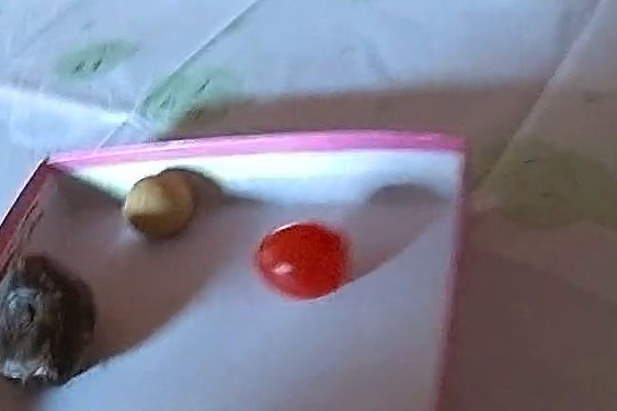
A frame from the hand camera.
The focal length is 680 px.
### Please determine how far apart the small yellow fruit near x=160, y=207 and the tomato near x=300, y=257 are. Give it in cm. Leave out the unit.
7.1

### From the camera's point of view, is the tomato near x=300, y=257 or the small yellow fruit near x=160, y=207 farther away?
small yellow fruit

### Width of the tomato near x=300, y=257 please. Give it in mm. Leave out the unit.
32

